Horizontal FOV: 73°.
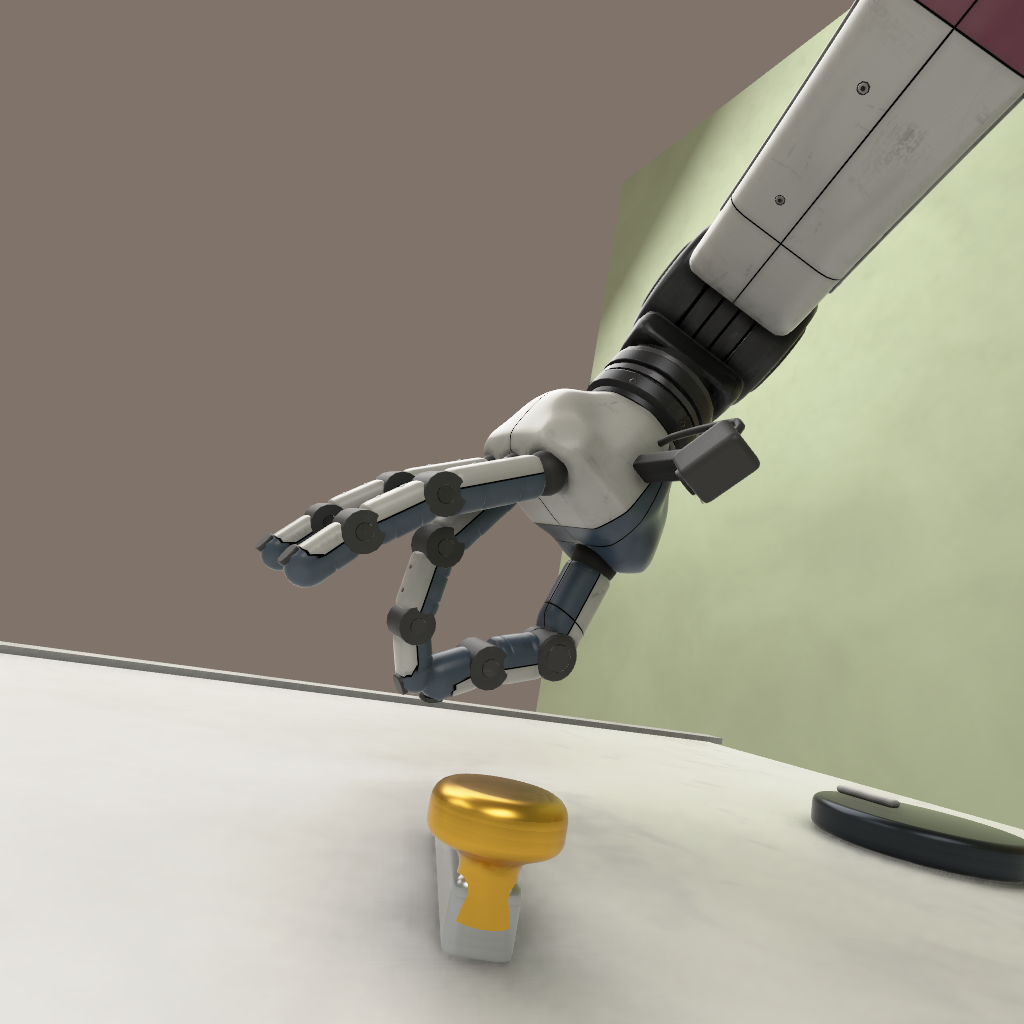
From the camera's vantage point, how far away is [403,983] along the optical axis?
0.379 feet

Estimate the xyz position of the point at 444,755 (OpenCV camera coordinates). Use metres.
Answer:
(-0.034, 0.121, 0.343)

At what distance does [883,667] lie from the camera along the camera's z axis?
140.3cm

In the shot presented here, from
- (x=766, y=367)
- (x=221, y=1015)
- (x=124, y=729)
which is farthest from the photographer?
(x=766, y=367)

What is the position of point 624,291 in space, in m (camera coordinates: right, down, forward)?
(0.424, -0.831, 2.601)

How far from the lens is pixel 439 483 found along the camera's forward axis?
25.8 centimetres

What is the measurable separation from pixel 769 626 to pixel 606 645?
62.0 cm

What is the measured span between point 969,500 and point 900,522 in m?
0.138

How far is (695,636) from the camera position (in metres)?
1.862

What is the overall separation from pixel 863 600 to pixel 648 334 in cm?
136.3

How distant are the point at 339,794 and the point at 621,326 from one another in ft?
8.198

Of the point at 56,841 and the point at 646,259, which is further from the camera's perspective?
the point at 646,259

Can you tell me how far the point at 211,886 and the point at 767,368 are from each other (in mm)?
308

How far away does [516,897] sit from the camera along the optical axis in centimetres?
13.2

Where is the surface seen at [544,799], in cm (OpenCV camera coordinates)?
(0.6, 5.6, 13.5)

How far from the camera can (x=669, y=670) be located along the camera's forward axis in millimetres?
1914

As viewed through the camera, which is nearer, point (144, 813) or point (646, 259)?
point (144, 813)

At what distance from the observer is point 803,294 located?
296mm

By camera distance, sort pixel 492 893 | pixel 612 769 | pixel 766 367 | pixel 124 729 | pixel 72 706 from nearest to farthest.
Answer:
pixel 492 893 < pixel 124 729 < pixel 72 706 < pixel 766 367 < pixel 612 769

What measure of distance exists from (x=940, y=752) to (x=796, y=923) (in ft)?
4.415

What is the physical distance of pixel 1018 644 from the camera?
3.967ft

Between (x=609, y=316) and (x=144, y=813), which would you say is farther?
(x=609, y=316)

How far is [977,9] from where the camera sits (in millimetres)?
198
